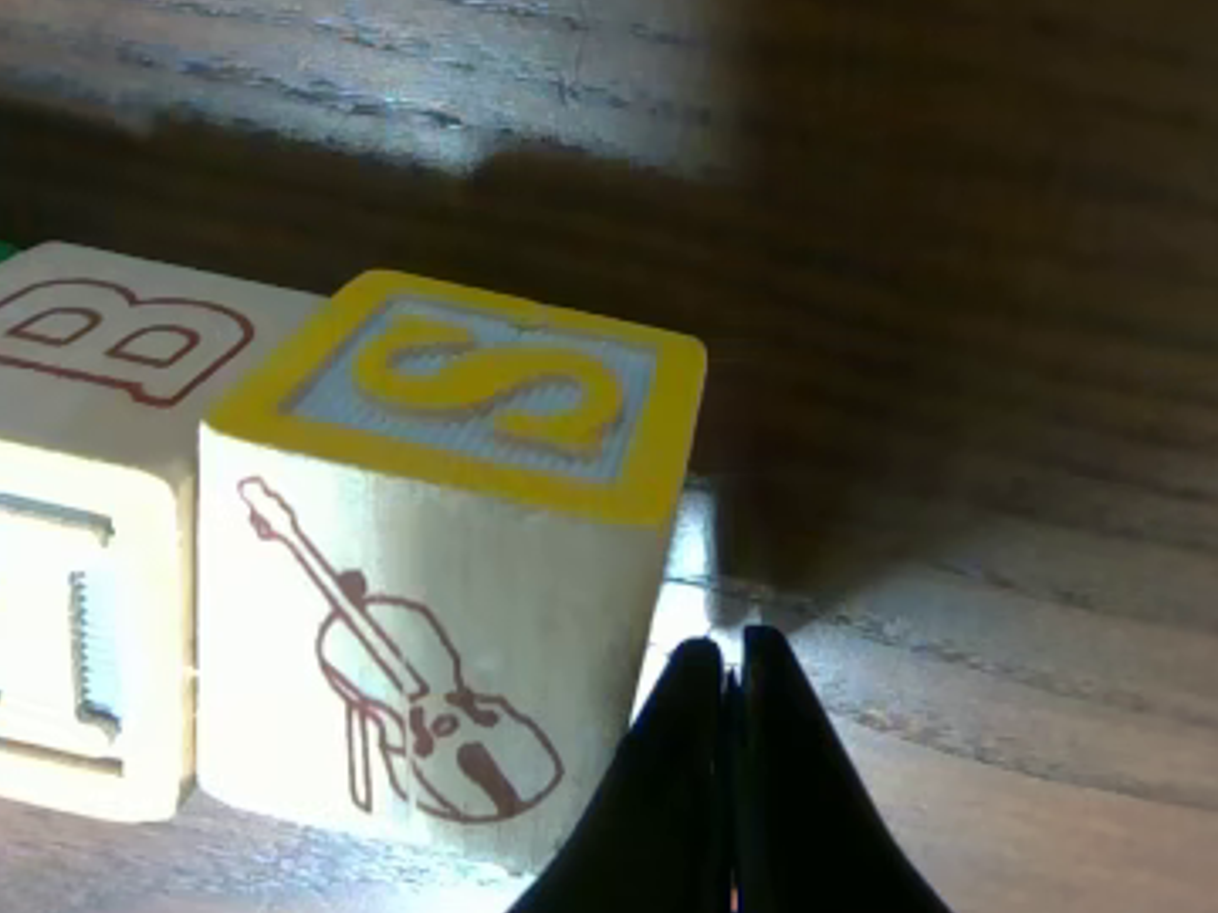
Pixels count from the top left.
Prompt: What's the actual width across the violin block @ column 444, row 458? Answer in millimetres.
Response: 30 millimetres

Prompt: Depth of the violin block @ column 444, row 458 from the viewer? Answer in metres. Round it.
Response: 0.07 metres

